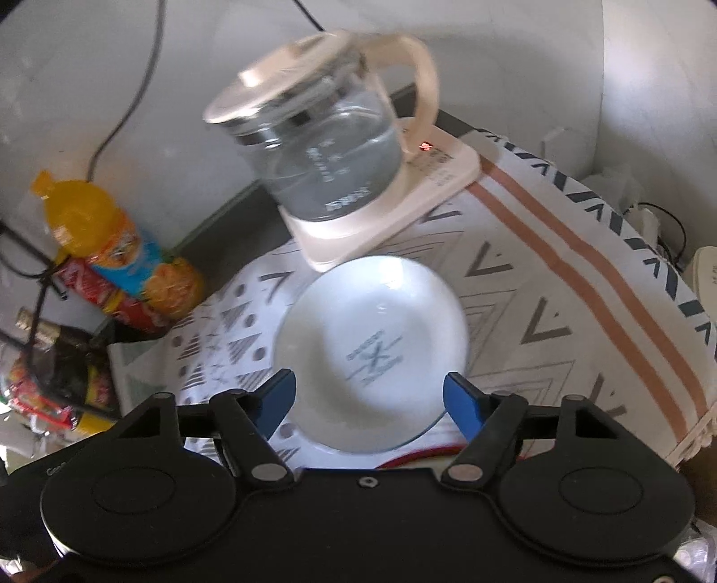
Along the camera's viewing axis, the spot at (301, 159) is 26 cm out.
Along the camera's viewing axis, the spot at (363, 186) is 30 cm out.
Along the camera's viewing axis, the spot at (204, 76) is 29 cm out.
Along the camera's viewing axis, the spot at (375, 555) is 4 cm out.
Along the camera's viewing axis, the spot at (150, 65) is 25 cm out.
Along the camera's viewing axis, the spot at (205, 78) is 30 cm out.
